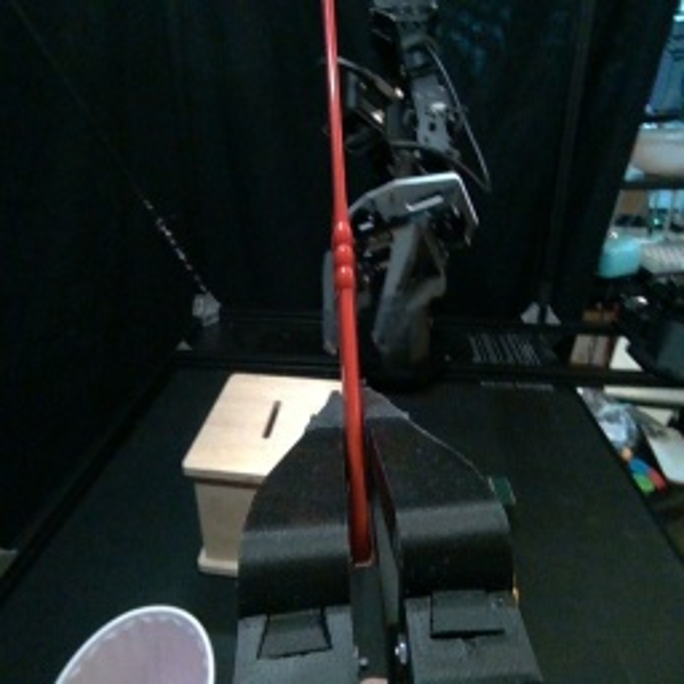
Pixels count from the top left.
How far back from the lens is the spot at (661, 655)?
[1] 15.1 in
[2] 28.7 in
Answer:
[1]
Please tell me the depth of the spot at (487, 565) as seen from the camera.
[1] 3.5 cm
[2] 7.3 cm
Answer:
[2]
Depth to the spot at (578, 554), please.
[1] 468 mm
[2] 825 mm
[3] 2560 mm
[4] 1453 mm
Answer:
[1]
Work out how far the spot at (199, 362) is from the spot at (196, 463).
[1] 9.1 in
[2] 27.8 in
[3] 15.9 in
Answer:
[3]
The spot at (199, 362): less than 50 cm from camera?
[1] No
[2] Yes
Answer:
[1]
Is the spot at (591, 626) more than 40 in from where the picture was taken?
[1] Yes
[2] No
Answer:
[2]
